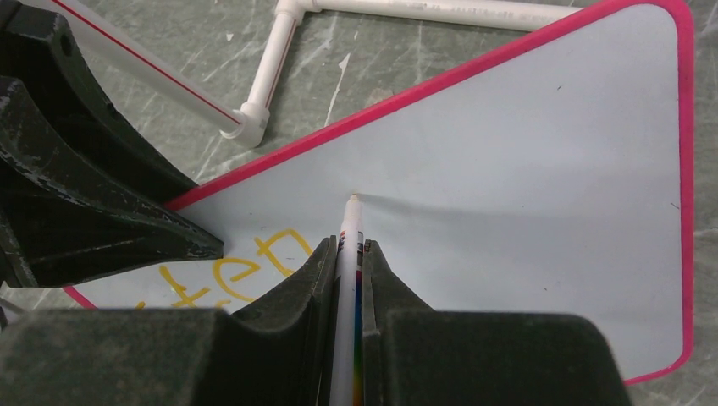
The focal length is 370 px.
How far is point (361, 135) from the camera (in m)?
0.17
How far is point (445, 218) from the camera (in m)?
0.20
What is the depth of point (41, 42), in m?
0.13
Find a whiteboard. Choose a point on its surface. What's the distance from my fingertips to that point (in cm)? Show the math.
Where the fingertips would meet: at (351, 247), depth ≈ 14.9 cm
Whiteboard: at (516, 167), depth ≈ 18.0 cm
Forward = object depth − fingertip depth = 18.0 − 14.9 = 3.1 cm
Right of the fingertips ≈ 8.0 cm
Down from the fingertips ≈ -3.6 cm
Distance = √(forward² + right² + down²) = √(3.1² + 8.0² + (-3.6)²) = 9.3 cm
